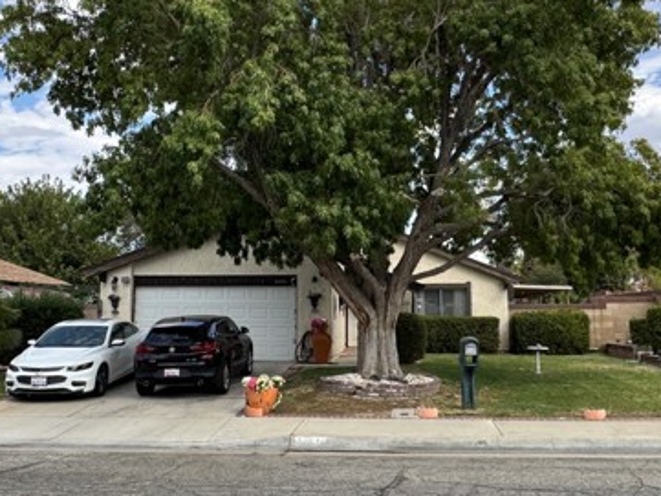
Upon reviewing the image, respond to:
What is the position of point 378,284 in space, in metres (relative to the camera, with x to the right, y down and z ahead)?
(0.97, 0.73, 16.09)

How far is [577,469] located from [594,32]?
8.12 meters

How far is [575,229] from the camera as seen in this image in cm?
1508

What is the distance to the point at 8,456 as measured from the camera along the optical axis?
10.5 metres

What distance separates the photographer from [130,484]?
8.46 meters

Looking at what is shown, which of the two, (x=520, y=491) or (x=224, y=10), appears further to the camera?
(x=224, y=10)

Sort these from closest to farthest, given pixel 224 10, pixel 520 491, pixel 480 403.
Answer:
1. pixel 520 491
2. pixel 224 10
3. pixel 480 403

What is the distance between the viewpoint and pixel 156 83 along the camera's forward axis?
14.0 m

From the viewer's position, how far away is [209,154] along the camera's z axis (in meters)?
11.7

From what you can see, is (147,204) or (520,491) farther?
(147,204)

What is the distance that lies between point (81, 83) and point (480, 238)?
9.19 meters

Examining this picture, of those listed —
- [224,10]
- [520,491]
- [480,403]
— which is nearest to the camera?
[520,491]

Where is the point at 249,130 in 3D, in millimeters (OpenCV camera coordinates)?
(-1345, -1960, 13031)

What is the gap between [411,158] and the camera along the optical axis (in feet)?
48.1

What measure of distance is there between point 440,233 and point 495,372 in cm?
490

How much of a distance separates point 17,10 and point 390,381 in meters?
10.1

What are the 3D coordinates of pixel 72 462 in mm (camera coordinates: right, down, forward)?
(-3227, 2665, 9995)

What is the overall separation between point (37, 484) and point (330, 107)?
719cm

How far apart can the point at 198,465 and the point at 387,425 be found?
3495 mm

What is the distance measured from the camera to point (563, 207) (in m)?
15.3

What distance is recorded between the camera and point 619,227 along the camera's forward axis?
15302 millimetres

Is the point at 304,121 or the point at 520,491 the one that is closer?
the point at 520,491

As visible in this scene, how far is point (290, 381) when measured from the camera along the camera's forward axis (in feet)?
57.9
